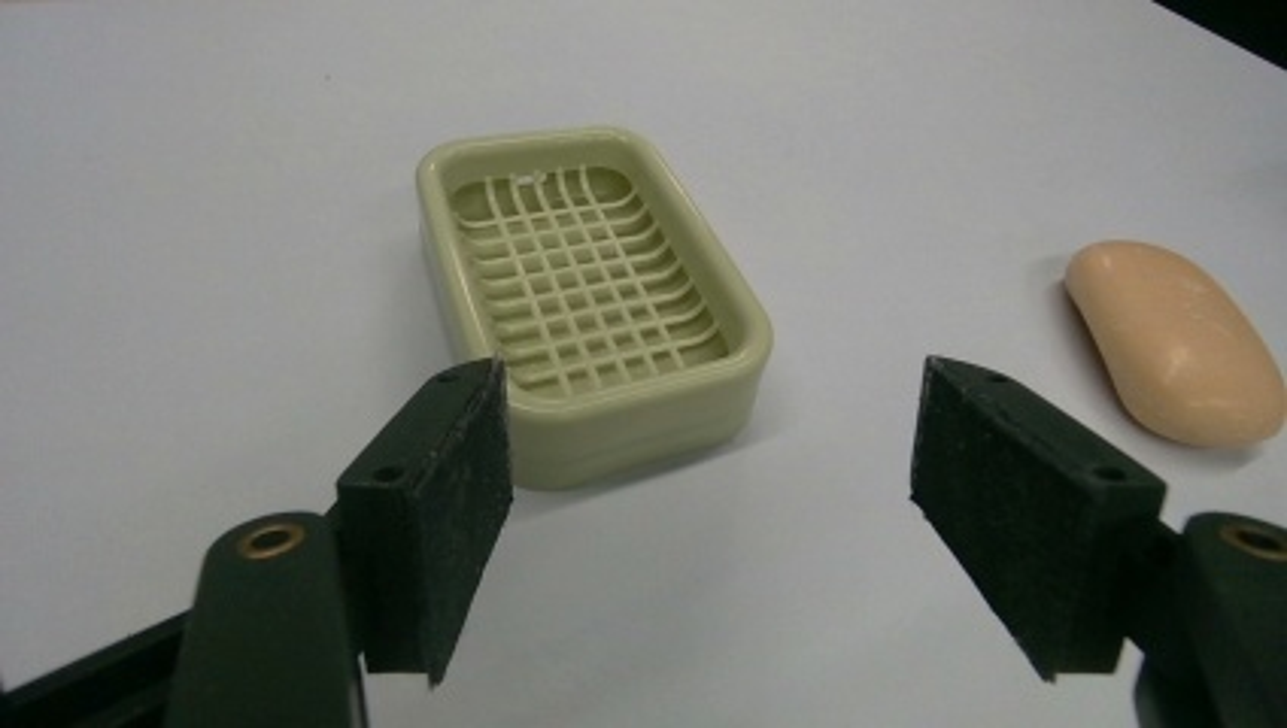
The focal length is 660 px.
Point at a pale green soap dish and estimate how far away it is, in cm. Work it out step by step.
Pixel: (593, 283)
Opposite edges: (454, 332), (725, 250)
Span in pixels = sqrt((725 - 454)**2 + (332 - 250)**2) = 283 px
Actual span ~ 8.5 cm
Distance from the camera = focal length * actual span / span in pixels = 660 * 8.5 / 283 = 19.8 cm
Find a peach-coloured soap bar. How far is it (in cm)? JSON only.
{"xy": [1194, 374], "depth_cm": 21.0}
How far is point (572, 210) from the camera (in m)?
0.232
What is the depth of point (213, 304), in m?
0.206
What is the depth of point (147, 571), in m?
0.153
